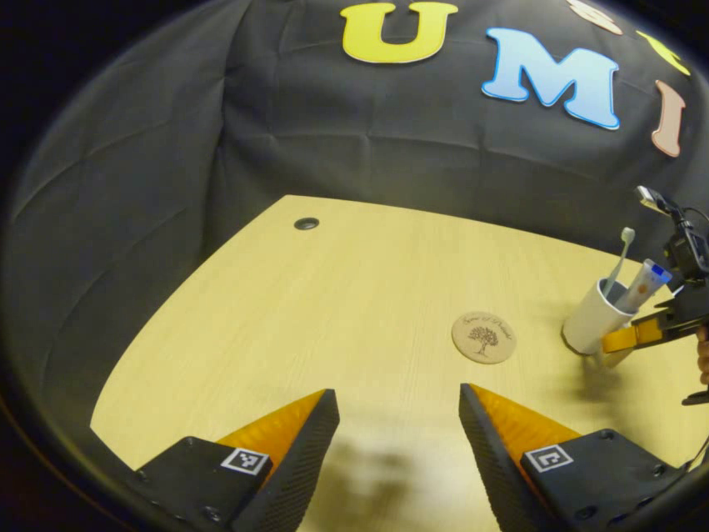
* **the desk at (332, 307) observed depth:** 15.8 inches
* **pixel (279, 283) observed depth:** 17.7 inches
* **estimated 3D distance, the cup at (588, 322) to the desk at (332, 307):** 15.4 inches
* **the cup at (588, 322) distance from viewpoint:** 10.4 inches
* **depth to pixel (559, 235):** 25.2 inches
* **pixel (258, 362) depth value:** 12.6 inches
